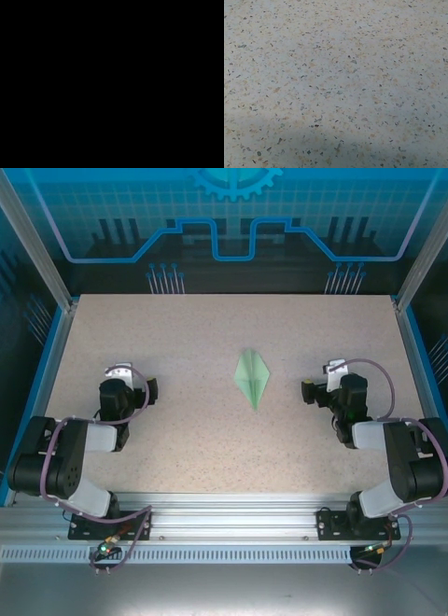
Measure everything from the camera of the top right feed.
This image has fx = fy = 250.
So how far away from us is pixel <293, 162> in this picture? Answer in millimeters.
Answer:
162
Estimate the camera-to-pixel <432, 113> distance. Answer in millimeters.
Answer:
192
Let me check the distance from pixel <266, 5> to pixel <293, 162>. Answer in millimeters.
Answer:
168
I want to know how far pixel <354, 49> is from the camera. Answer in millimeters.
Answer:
226
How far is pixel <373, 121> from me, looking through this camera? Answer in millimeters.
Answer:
184
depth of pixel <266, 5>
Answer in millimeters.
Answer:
253
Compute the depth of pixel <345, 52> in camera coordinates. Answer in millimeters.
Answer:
223
